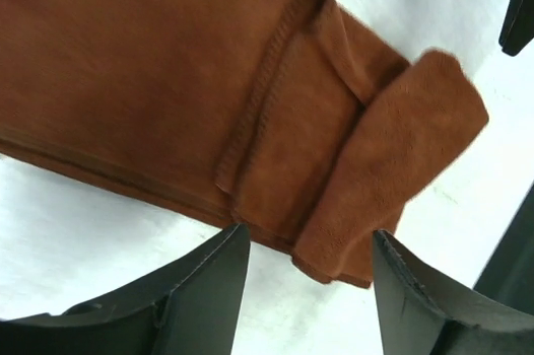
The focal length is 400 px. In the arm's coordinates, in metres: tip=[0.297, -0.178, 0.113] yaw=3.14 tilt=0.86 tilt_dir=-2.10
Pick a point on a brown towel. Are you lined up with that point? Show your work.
Brown towel: pixel (176, 77)
Spot straight below the gripper: (233, 196)
Offset right in the picture: about -0.028 m
Offset up in the picture: about 0.065 m
Picture right, in the arm's axes = (cos(yaw), sin(yaw)) = (cos(3.14), sin(3.14)) = (-1.000, 0.002)
Picture up, in the arm's axes = (-sin(yaw), cos(yaw)) = (-0.002, -1.000)
Move = offset right * picture right + offset up * picture up = -0.028 * (-1.000, 0.002) + 0.065 * (-0.002, -1.000) = (0.028, -0.065) m
Target = tip + move = (0.297, -0.178) + (0.028, -0.065) = (0.325, -0.243) m
Distance to move = sqrt(0.028^2 + (-0.065)^2) = 0.071 m
Lined up (within 0.02 m)? 0.071 >= 0.02, so no
